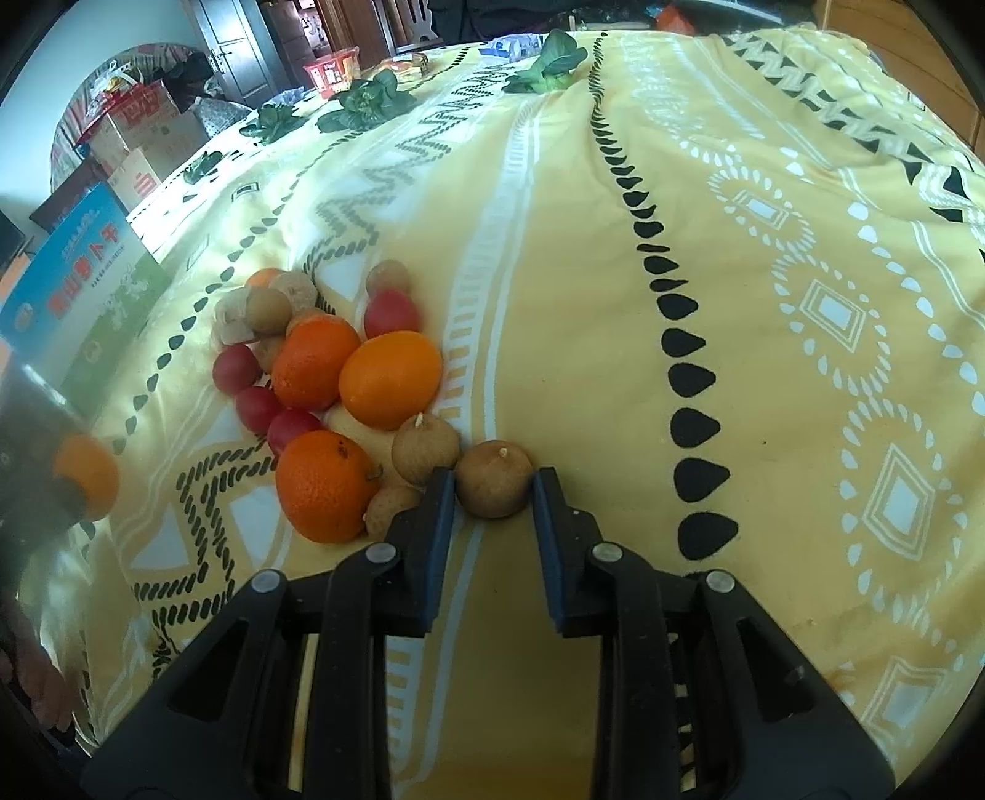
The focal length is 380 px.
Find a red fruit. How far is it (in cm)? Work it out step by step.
Location: (391, 312)
Endpoints: (364, 315), (416, 308)
Apparent span = √((416 - 364)² + (315 - 308)²) = 52 px
True span ≈ 2.3 cm
Depth = focal length × true span / apparent span = 380 × 2.3 / 52 = 16.8 cm
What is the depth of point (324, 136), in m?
0.390
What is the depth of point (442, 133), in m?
0.304
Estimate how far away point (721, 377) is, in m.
0.112
